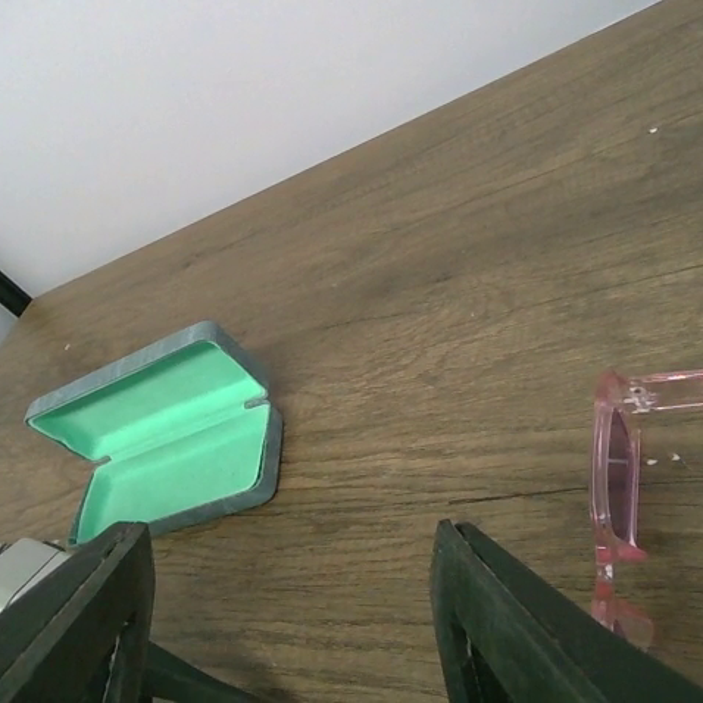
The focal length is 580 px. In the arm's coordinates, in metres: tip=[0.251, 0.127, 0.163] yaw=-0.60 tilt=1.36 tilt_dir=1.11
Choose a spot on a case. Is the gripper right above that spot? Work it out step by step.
Case: at (178, 424)
Spot straight below the gripper: below the picture
Gap right in the picture ≈ -0.174 m
Gap up in the picture ≈ 0.217 m
Picture right, in the arm's axes = (cos(yaw), sin(yaw)) = (cos(-0.60), sin(-0.60)) = (0.825, -0.565)
Picture up, in the arm's axes = (-sin(yaw), cos(yaw)) = (0.565, 0.825)
Move = gap right × picture right + gap up × picture up = -0.174 × (0.825, -0.565) + 0.217 × (0.565, 0.825) = (-0.021, 0.277) m
Goal = tip + move = (0.251, 0.127) + (-0.021, 0.277) = (0.230, 0.404) m
Length of the move = √((-0.021)² + 0.277²) = 0.278 m
Lined up (within 0.02 m)? 0.278 ≥ 0.02, so no
